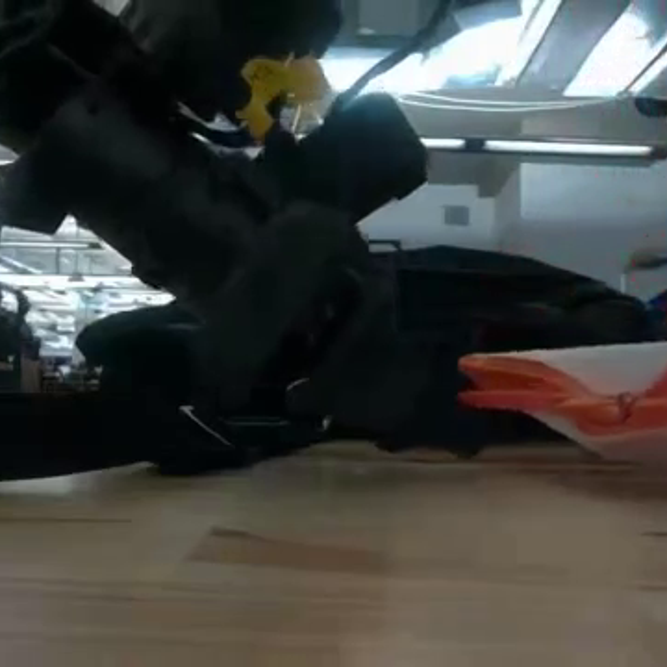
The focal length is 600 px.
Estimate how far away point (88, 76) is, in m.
0.27
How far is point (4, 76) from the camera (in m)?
0.24
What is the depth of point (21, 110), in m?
0.25
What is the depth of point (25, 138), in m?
0.26
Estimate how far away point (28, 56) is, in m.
0.24
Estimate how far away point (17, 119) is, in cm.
25.0
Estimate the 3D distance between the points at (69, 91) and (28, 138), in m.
0.03
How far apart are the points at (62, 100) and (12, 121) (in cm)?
2.2
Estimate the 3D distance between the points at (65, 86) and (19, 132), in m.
0.03
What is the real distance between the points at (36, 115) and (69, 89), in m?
0.02
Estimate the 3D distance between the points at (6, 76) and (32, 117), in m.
0.02
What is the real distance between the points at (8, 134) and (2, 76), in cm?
2.3
